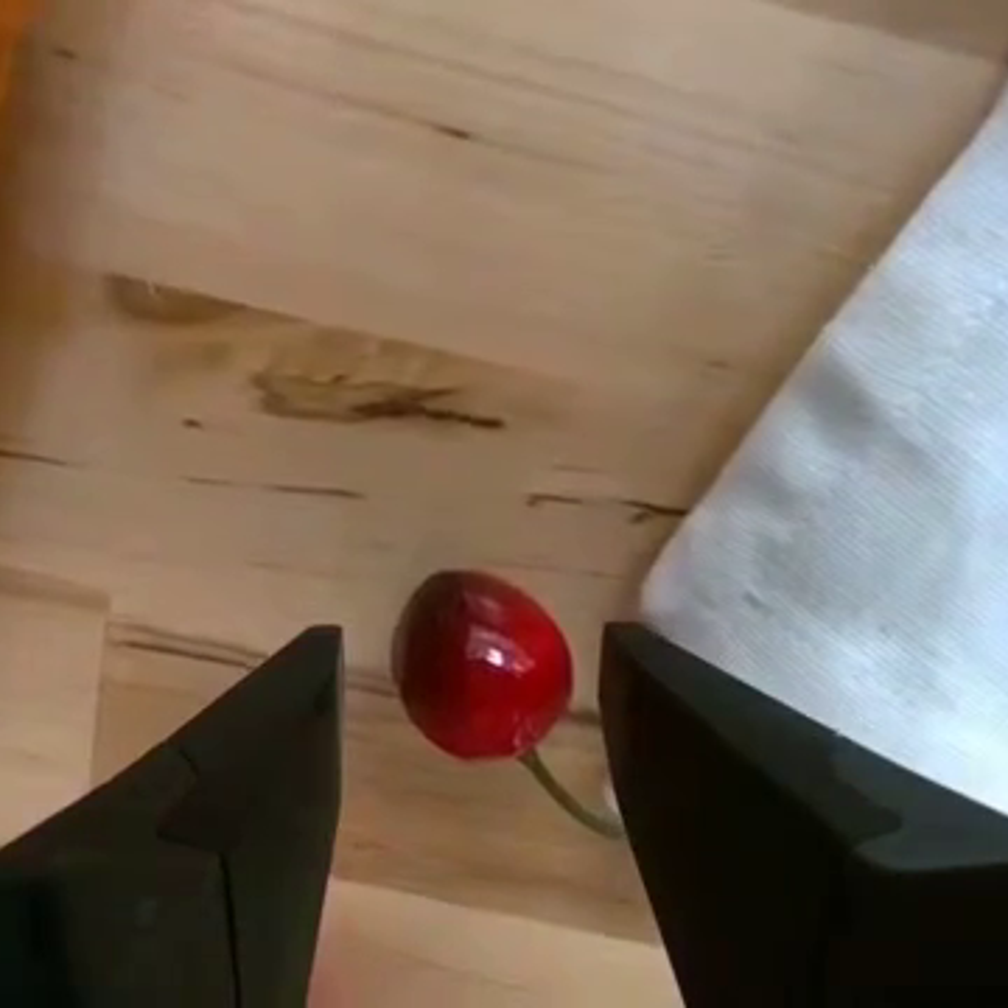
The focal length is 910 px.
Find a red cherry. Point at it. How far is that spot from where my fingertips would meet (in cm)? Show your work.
Where the fingertips would meet: pixel (488, 660), depth ≈ 10.9 cm
Red cherry: pixel (483, 665), depth ≈ 11.3 cm
Forward = object depth - fingertip depth = 11.3 - 10.9 = 0.4 cm
Right of the fingertips ≈ 0.0 cm
Down from the fingertips ≈ 0.1 cm
Distance = √(forward² + right² + down²) = √(0.4² + 0.0² + 0.1²) = 0.4 cm
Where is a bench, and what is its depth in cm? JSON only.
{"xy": [410, 253], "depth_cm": 10.6}
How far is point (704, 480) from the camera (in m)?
0.12
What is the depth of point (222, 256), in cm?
10.7
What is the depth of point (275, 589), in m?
0.13
